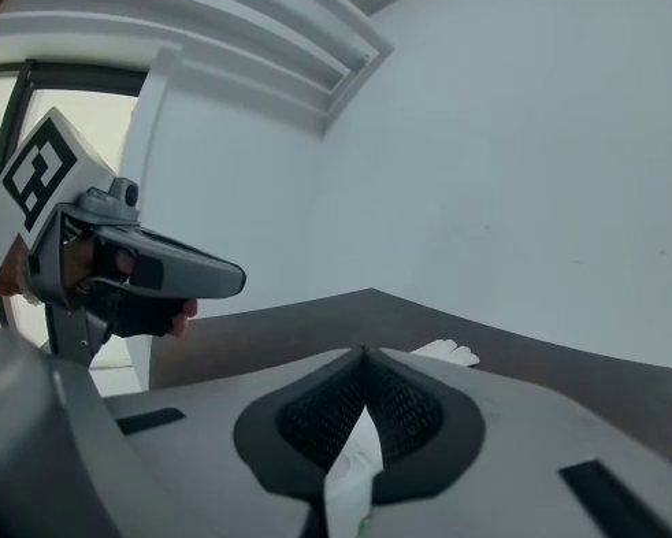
Question: Which of the spot at pixel (193, 175) or the spot at pixel (519, 314) is the shorter distance from the camera? Use a full sentence.
Answer: Comparing how far the spot at pixel (193, 175) and the spot at pixel (519, 314) are from the camera, the nearer is the spot at pixel (519, 314).

Question: I'd like the distance from the camera to the spot at pixel (326, 285). Use a full sentence.
Answer: The spot at pixel (326, 285) sits 122.9cm from the camera.

Question: is the spot at pixel (307, 248) further away than 180cm from cam
Write 1 for yes and 0 for no.
Answer: 0

Question: The spot at pixel (512, 138) — depth? Use a full sentence.
Answer: Seen from the camera, the spot at pixel (512, 138) lies at a depth of 44.5cm.

Question: In terms of distance to the camera, which is greater: the spot at pixel (208, 281) or the spot at pixel (271, 299)? Use a full sentence.
Answer: In this photo, of the spot at pixel (208, 281) and the spot at pixel (271, 299), the more distant one is the spot at pixel (271, 299).

